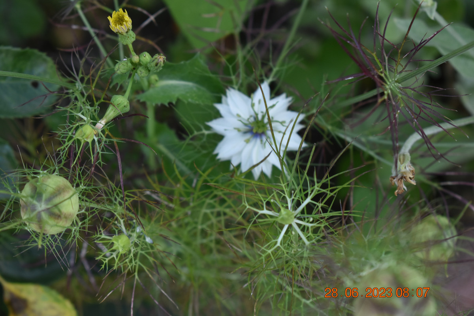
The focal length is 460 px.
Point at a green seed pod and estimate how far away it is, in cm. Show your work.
Location: (49, 204)
Opposite edges: (44, 233), (53, 175)
Span in the image = √((53 - 44)² + (233 - 175)²) = 59 px
Actual span ≈ 2.2 cm
Distance = focal length × actual span / span in the image = 460 × 2.2 / 59 = 17.2 cm
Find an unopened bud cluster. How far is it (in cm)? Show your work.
Location: (142, 64)
Opposite edges: (115, 68), (166, 61)
Span in the image = √((166 - 115)² + (68 - 61)²) = 51 px
Actual span ≈ 2.0 cm
Distance = focal length × actual span / span in the image = 460 × 2.0 / 51 = 18.0 cm
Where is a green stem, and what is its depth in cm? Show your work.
Location: (151, 132)
Opposite edges: (149, 102), (152, 169)
Span in the image = √((152 - 149)² + (169 - 102)²) = 67 px
Actual span ≈ 3.6 cm
Distance = focal length × actual span / span in the image = 460 × 3.6 / 67 = 24.7 cm
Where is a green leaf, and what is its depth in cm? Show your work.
Location: (185, 84)
Opposite edges: (138, 94), (219, 80)
Span in the image = √((219 - 138)² + (94 - 80)²) = 82 px
Actual span ≈ 4.2 cm
Distance = focal length × actual span / span in the image = 460 × 4.2 / 82 = 23.6 cm
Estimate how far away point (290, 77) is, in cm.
29.6
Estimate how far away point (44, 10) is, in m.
0.322
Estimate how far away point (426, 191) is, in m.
0.299
